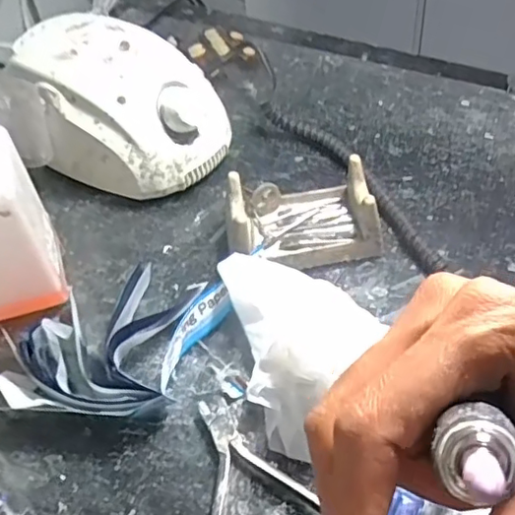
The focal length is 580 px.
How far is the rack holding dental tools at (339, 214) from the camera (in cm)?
38.5
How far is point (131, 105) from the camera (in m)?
0.381
